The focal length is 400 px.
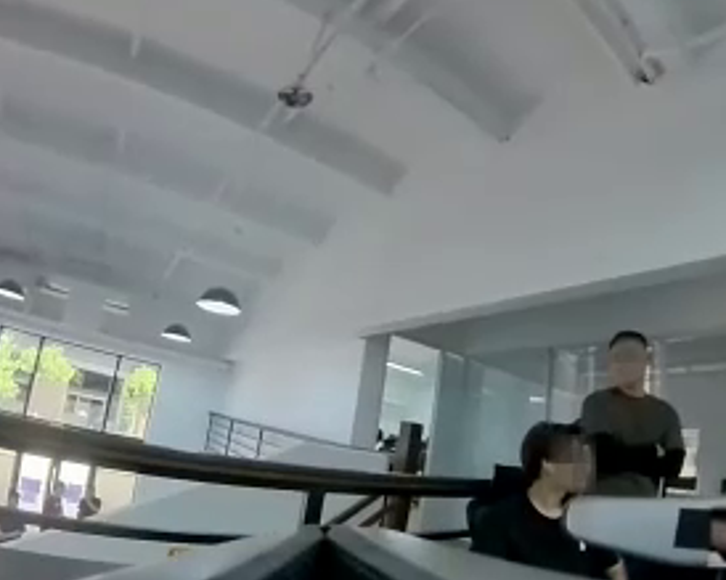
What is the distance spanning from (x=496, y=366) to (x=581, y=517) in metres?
5.153

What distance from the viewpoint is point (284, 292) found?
232.34 inches

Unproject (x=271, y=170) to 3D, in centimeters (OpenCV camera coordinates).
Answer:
(-99.5, -134.4, 430.6)

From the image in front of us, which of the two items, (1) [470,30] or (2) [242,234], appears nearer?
(1) [470,30]

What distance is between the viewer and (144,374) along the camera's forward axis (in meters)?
5.979

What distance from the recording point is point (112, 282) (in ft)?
19.463

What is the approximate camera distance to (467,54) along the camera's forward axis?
2673mm

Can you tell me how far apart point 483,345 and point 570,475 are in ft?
12.330

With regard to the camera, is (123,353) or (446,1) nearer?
(446,1)

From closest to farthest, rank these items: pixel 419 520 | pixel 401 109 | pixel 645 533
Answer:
pixel 645 533 < pixel 401 109 < pixel 419 520

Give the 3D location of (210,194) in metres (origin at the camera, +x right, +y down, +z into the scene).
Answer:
(-1.818, -1.186, 4.576)

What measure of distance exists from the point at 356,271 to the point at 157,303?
3.885 meters

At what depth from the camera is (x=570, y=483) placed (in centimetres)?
123.1

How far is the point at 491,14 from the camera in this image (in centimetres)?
234.3

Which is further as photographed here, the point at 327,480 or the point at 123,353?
the point at 123,353

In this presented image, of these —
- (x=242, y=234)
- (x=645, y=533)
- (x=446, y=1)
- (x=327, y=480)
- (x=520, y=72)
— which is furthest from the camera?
(x=242, y=234)

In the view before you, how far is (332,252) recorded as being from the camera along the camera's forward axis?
5.034 metres

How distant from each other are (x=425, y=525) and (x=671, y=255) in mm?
3600

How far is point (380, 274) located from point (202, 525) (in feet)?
9.269

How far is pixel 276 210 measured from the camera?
4.939m

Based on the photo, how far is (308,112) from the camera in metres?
3.531

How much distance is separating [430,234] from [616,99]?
1.797 metres

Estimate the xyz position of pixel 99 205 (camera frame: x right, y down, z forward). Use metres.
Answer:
(-3.602, -1.256, 4.805)
